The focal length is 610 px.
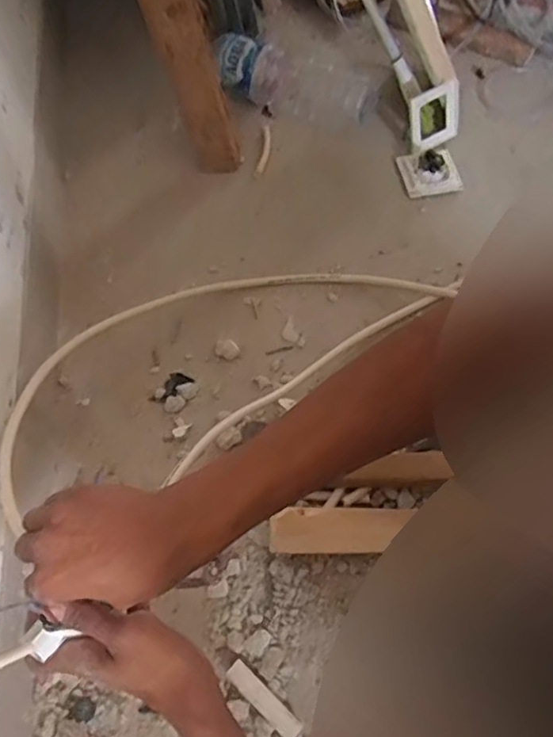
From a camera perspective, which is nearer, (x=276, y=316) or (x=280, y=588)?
(x=280, y=588)

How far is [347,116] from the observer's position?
3.070 feet

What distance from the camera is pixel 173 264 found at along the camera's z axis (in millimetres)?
859

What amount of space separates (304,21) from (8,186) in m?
0.66

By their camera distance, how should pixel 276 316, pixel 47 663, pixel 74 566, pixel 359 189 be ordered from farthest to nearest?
pixel 359 189
pixel 276 316
pixel 47 663
pixel 74 566

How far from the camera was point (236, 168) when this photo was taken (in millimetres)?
922

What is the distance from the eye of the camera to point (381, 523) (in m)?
0.63

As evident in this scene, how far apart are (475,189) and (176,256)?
445mm

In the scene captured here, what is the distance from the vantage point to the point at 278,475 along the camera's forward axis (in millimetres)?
372

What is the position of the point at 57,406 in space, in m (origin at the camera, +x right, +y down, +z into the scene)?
(-0.266, 0.047, 0.743)

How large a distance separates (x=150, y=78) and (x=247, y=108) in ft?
0.53

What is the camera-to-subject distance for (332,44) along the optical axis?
1115 mm

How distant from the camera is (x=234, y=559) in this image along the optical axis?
0.64m

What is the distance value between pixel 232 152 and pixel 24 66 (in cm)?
30.4

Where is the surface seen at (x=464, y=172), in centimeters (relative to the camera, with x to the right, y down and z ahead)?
(27.7, -28.6, 90.1)

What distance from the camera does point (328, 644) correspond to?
0.60m

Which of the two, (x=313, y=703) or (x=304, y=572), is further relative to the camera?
(x=304, y=572)

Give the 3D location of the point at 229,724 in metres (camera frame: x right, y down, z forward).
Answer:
(-0.032, 0.242, 0.402)

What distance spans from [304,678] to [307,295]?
0.46m

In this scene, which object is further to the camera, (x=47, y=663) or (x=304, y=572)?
(x=304, y=572)

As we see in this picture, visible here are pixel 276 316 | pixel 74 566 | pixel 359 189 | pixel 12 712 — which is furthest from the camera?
pixel 359 189

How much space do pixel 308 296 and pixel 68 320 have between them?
1.043 ft

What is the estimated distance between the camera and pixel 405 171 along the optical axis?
0.90m
